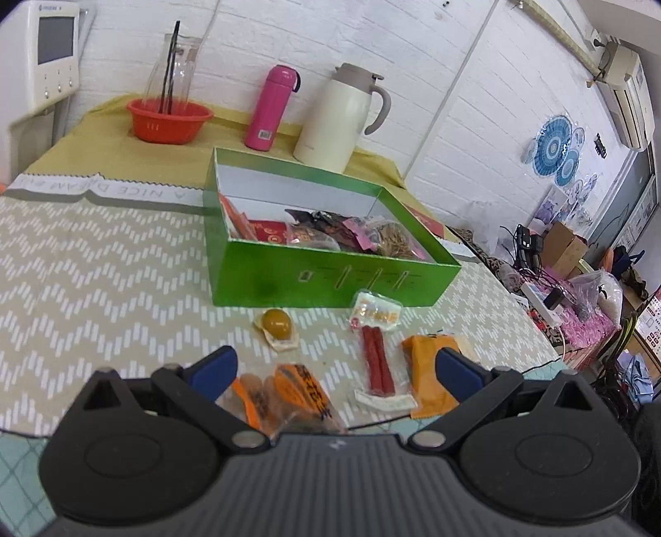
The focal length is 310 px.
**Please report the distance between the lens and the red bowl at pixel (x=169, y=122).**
The red bowl at pixel (x=169, y=122) is at a depth of 42.5 cm.

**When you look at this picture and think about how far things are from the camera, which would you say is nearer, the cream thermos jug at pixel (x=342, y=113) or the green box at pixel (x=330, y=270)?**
Between the green box at pixel (x=330, y=270) and the cream thermos jug at pixel (x=342, y=113), the nearer to the camera turns out to be the green box.

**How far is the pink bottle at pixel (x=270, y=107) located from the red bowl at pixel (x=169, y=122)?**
In the real scene, the pink bottle at pixel (x=270, y=107) and the red bowl at pixel (x=169, y=122) are separated by 22.9 cm, point to point.

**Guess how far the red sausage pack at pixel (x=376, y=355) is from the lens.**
The red sausage pack at pixel (x=376, y=355) appears at a camera distance of 26.6 cm.

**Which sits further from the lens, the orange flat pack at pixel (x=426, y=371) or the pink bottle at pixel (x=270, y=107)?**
Of the pink bottle at pixel (x=270, y=107) and the orange flat pack at pixel (x=426, y=371), the one with the larger depth is the pink bottle.

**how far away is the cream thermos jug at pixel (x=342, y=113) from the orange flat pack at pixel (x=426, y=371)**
The 3D distance between the orange flat pack at pixel (x=426, y=371) and the cream thermos jug at pixel (x=342, y=113) comes to 56.0 cm.

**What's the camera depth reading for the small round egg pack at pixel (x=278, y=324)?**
The small round egg pack at pixel (x=278, y=324) is at a depth of 24.2 cm.

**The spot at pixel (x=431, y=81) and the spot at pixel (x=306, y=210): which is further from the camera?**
Ranking the spot at pixel (x=431, y=81) and the spot at pixel (x=306, y=210) by depth, the farther comes out as the spot at pixel (x=431, y=81).

